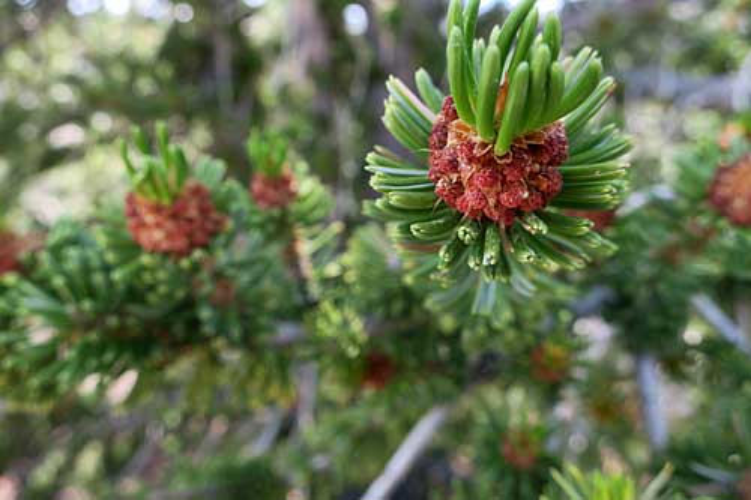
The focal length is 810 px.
Prompt: Determine the physical width of the bare branch at (652, 401). Measure in centimeters. Number only.
Response: 1.0

Prompt: Need depth of the bare branch at (652, 401) from the camera. Measure in centimeters. Number only.
Response: 41.0

